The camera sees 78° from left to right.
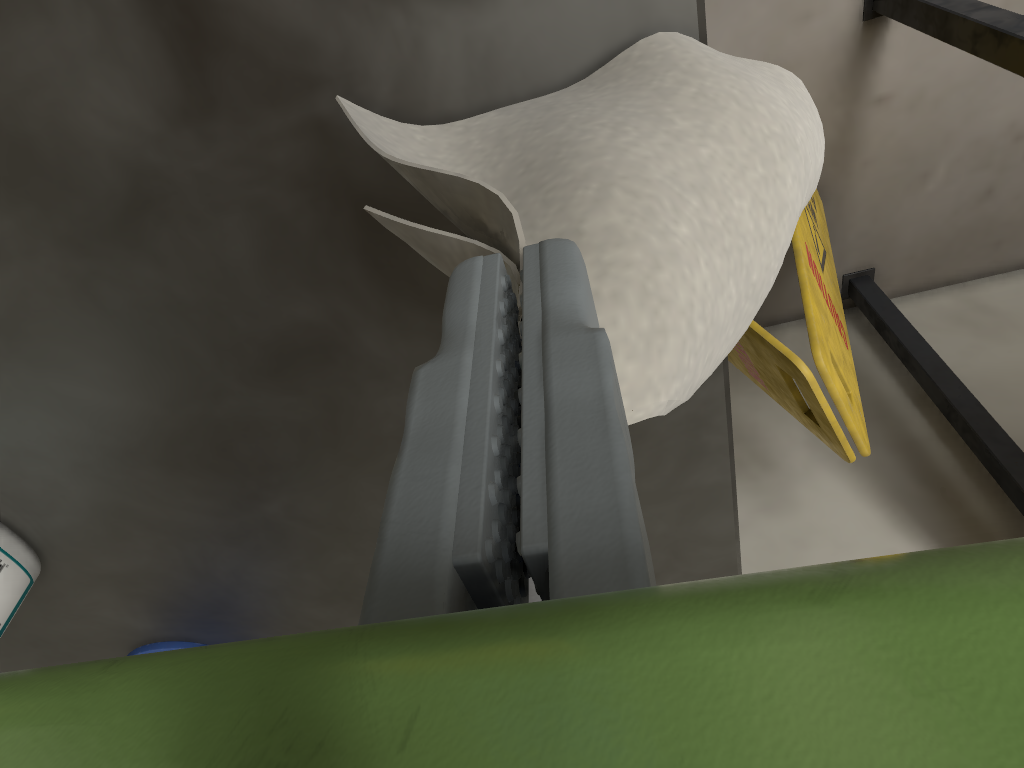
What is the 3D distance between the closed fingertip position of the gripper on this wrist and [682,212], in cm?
5.7

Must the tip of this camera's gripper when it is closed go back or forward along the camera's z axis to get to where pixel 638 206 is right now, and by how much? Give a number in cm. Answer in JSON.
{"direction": "forward", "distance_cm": 2.7}

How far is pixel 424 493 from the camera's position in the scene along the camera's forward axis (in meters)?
0.078

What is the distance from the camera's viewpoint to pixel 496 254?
0.122m

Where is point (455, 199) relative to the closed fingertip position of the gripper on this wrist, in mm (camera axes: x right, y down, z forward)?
(-17, -16, 14)

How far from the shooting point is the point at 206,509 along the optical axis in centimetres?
42.8

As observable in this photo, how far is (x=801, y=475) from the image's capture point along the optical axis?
1105mm

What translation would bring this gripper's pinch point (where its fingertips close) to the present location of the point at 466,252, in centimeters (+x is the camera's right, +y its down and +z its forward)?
(-1.4, -0.1, 0.7)

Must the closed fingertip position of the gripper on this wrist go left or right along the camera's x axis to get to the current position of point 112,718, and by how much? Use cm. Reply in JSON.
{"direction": "left", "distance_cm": 3.5}

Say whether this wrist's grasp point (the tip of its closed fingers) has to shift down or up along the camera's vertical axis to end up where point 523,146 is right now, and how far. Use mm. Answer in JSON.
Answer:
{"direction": "up", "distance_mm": 48}

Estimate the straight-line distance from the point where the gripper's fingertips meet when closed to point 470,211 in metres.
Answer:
0.021

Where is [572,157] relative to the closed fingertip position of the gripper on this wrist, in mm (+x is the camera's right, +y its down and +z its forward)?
(15, -37, 45)

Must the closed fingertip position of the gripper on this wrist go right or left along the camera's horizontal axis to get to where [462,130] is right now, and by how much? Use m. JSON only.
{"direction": "left", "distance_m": 0.021}

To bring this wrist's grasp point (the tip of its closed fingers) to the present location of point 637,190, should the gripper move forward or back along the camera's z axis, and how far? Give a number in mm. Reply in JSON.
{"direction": "forward", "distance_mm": 31}

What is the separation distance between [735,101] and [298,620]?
49.4 centimetres

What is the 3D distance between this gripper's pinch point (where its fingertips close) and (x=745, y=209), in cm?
8.8

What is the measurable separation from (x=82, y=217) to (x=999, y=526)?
3.844ft

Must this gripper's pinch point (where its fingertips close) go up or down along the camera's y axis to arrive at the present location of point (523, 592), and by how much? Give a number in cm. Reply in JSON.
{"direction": "down", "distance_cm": 5.8}

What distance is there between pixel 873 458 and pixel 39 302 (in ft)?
3.829

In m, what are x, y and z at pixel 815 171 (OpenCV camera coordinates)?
(0.114, -0.080, 0.238)
